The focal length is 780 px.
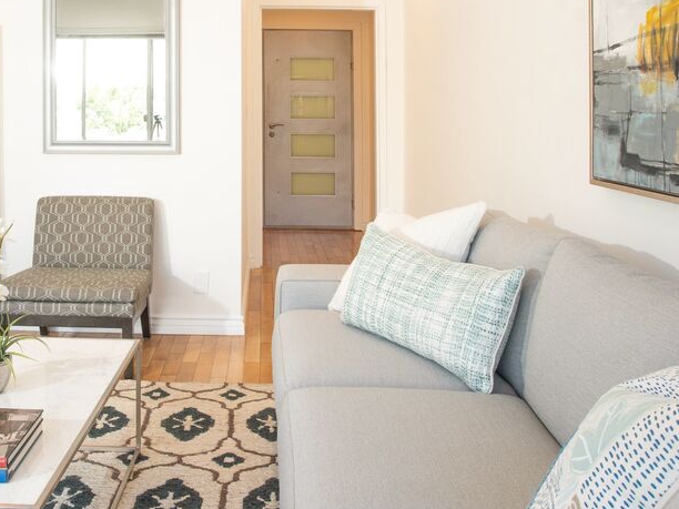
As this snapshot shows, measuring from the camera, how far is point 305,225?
8.44 meters

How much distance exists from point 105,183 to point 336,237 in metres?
3.99

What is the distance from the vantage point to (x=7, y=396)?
1.97 metres

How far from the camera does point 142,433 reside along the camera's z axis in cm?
270

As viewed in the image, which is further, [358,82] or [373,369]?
[358,82]

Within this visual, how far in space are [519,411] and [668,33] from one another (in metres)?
1.01

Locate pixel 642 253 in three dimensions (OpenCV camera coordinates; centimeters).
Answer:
(84, -1, 241)

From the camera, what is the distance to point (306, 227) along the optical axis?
8478mm

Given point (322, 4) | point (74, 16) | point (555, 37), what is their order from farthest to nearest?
1. point (322, 4)
2. point (74, 16)
3. point (555, 37)

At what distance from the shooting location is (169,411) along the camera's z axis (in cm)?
297

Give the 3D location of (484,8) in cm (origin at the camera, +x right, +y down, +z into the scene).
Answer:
(65, -114, 375)

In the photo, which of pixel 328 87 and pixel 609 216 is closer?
pixel 609 216

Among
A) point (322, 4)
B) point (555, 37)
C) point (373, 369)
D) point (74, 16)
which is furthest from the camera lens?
point (322, 4)

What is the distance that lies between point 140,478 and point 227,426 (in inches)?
20.9

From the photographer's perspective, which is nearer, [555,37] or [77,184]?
[555,37]

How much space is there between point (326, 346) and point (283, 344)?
19cm

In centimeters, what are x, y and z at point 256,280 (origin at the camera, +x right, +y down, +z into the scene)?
(-65, 20, 605)

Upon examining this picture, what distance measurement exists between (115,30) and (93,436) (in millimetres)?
2360

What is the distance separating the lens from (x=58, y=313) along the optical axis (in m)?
3.48

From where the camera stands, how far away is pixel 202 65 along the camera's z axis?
13.6 ft

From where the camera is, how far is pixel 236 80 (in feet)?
13.6

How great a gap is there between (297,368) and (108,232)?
2.13 m

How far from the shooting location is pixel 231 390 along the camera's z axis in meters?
3.29
